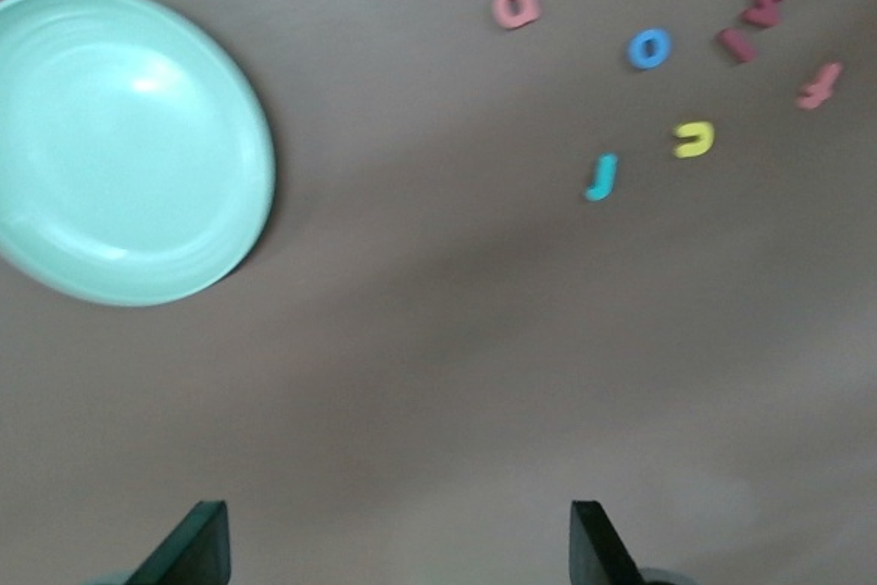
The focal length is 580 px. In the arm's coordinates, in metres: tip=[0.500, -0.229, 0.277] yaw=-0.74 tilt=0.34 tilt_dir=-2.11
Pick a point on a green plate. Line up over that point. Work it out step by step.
Green plate: at (115, 149)
Spot straight below the gripper: (393, 222)
Error right in the picture ≈ -0.183 m
Error up in the picture ≈ 0.059 m
Picture right, in the arm's axes = (cos(yaw), sin(yaw)) = (cos(-0.74), sin(-0.74)) = (0.738, -0.674)
Picture up, in the arm's axes = (-sin(yaw), cos(yaw)) = (0.674, 0.738)
Move = error right × picture right + error up × picture up = -0.183 × (0.738, -0.674) + 0.059 × (0.674, 0.738) = (-0.095, 0.167) m
Target = tip + move = (0.500, -0.229) + (-0.095, 0.167) = (0.405, -0.062) m
Distance to move = √((-0.095)² + 0.167²) = 0.192 m
Lined up to begin with (within 0.02 m)? 0.192 ≥ 0.02, so no
